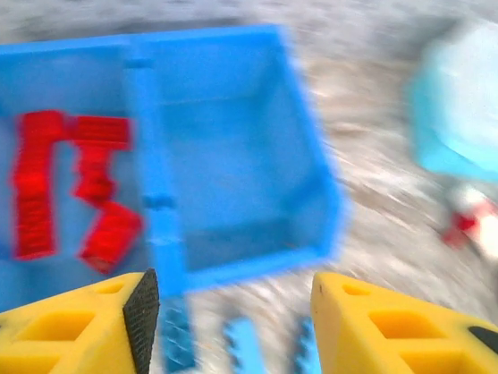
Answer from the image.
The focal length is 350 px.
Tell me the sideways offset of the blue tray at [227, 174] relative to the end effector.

0.4 cm to the left

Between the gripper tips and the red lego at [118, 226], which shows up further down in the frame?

the gripper tips

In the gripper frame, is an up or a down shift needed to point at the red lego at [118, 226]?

down

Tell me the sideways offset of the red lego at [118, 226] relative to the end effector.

10.5 cm to the left

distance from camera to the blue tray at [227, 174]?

~40.8 cm

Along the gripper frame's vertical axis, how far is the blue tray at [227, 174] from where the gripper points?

12.0 cm down

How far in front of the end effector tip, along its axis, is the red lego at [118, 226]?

~19.9 cm

